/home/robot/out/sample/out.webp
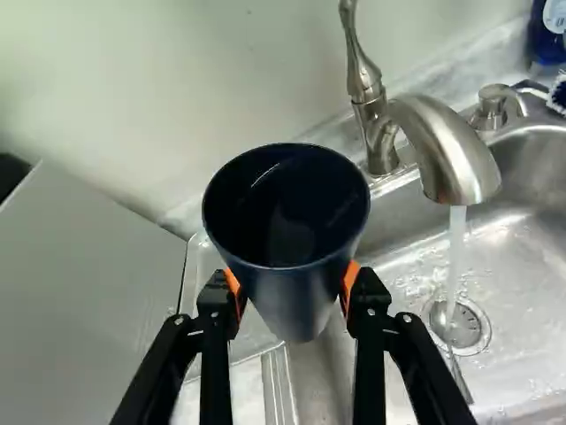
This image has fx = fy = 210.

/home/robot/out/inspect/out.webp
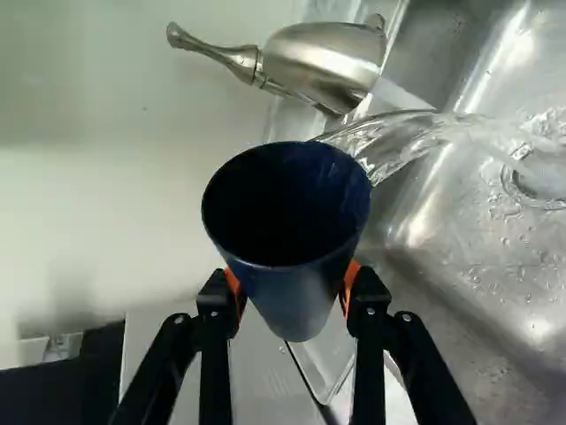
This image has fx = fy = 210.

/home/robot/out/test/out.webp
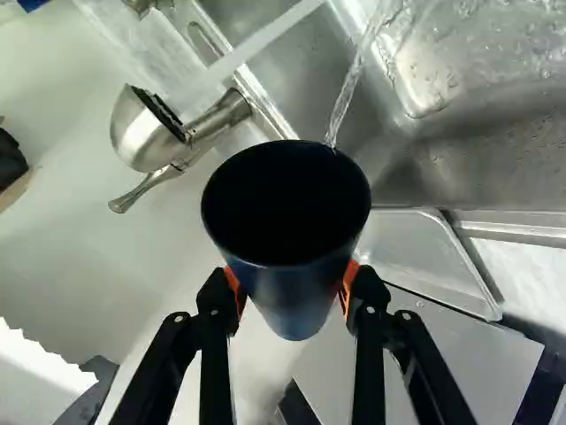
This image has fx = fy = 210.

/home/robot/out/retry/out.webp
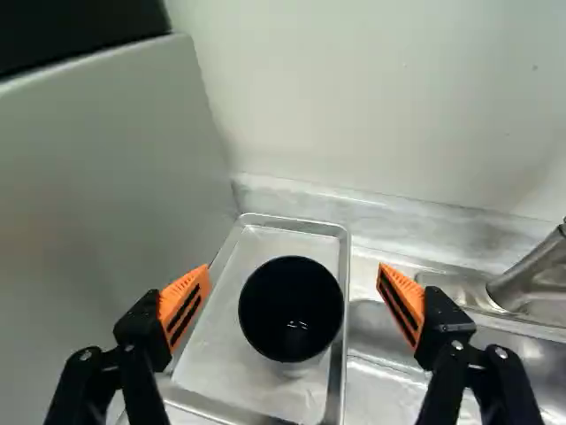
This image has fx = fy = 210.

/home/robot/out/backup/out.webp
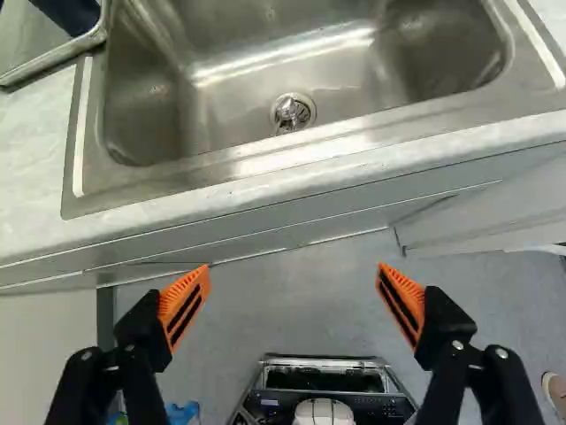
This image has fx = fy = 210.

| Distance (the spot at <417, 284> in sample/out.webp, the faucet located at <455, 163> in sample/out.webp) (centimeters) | 39.3 |
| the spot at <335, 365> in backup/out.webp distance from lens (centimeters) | 109.3 |
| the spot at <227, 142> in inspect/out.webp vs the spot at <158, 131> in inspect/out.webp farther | spot at <227, 142> in inspect/out.webp |
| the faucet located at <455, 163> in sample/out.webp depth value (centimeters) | 15.3 |
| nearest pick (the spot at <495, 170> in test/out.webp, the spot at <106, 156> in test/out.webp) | spot at <495, 170> in test/out.webp |
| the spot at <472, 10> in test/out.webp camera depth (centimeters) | 25.1 |
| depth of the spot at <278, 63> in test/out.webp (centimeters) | 33.6 |
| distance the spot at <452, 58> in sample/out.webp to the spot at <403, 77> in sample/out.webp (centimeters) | 8.3 |
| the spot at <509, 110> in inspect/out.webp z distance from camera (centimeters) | 33.5 |
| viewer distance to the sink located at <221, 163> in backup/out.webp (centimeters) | 25.3 |
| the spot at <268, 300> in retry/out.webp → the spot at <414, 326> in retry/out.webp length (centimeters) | 14.9 |
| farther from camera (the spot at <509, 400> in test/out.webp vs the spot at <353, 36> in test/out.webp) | spot at <353, 36> in test/out.webp |
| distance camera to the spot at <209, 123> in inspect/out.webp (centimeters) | 38.8 |
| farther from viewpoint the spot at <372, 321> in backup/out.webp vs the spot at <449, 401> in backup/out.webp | spot at <372, 321> in backup/out.webp |
